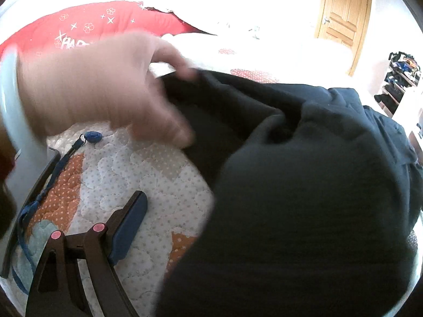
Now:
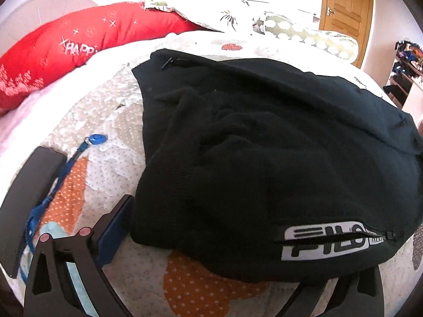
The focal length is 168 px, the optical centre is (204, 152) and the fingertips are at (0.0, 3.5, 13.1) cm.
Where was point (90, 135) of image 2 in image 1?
[86, 132]
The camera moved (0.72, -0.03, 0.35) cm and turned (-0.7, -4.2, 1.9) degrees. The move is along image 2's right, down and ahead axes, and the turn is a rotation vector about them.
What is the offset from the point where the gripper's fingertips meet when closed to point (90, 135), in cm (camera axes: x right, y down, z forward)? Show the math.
In image 1: (86, 132)
Lens distortion: too large to triangulate
Estimated depth ~ 14.3 cm
Right of the camera ~ -11.7 cm
Down from the camera ~ -1.7 cm
From the fingertips = (right, down, depth) - fingertips = (-11.7, -1.7, 14.3) - (0.0, 3.5, 13.1) = (-11.7, -5.2, 1.2) cm
If I closed now, would that point be between the fingertips? no
